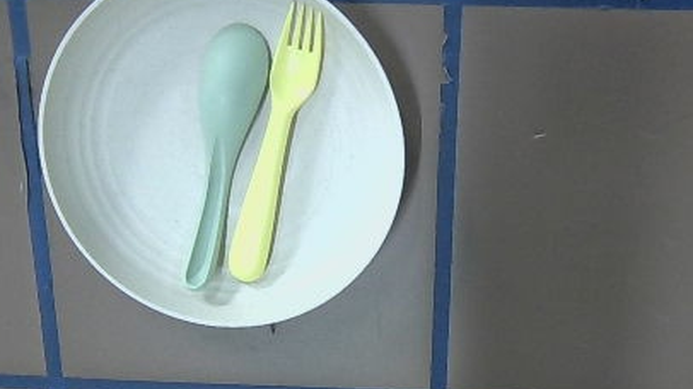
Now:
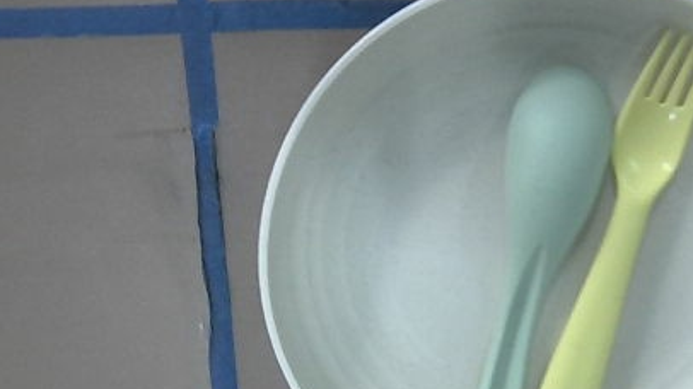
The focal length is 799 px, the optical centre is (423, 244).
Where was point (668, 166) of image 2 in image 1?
[304, 91]
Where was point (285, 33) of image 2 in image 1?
out of view
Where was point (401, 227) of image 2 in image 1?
[144, 125]
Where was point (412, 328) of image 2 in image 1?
[153, 193]
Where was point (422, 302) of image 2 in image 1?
[159, 176]
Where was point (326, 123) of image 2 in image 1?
[84, 53]
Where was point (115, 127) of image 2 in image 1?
out of view
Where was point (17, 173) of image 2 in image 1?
out of view
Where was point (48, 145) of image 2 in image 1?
out of view
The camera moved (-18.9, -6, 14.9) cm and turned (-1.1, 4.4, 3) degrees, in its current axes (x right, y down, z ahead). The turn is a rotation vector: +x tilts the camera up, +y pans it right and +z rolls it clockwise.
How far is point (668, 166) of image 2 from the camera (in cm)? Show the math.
Match in image 1: (304, 91)
Lens distortion: small
Corrected for the turn = (304, 91) rotated by (1.1, -4.4, -3) degrees = (231, 81)
Parallax in x = 231 − 668 = -437 px
Pixels from centre = 231 − 423 = -192 px
Depth = (focal length × move right − pixels from centre × move ahead) ÷ parallax = (799 × (-18.9) − (-192) × 14.9) ÷ (-437) = (-15101.1 − (-2860.8)) ÷ (-437) = -12240.3 ÷ (-437) = 28.0 cm
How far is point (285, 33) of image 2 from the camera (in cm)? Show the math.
Match in image 1: out of view, so can't triangulate
Depth ≈ 27.1 cm
